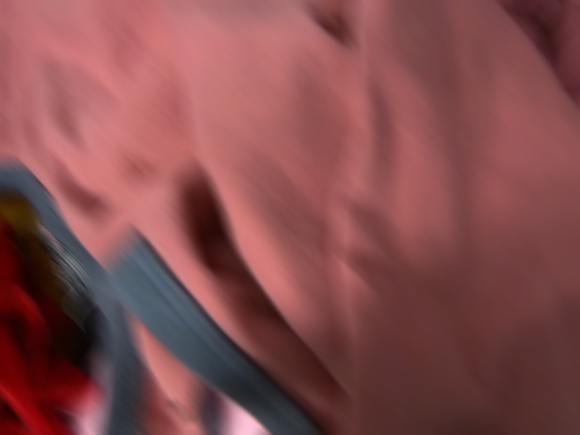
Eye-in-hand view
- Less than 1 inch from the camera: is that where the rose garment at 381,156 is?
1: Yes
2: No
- 2: No
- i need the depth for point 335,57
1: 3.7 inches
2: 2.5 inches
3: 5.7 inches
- 1: 3.7 inches
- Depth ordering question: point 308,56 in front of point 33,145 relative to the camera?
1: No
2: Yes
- 2: Yes
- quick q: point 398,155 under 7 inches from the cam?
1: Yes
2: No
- 1: Yes
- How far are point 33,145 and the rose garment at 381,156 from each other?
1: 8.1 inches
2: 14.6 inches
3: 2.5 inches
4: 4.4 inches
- 1: 8.1 inches
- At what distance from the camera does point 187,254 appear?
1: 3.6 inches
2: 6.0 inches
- 1: 3.6 inches
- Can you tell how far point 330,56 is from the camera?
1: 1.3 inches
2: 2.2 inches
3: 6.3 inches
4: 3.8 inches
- 4: 3.8 inches
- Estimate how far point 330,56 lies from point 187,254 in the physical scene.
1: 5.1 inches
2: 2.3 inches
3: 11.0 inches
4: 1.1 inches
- 2: 2.3 inches
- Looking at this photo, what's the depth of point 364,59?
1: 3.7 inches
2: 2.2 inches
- 1: 3.7 inches
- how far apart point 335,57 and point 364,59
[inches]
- 0.3 inches
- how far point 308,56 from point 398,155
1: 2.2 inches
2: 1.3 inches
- 2: 1.3 inches
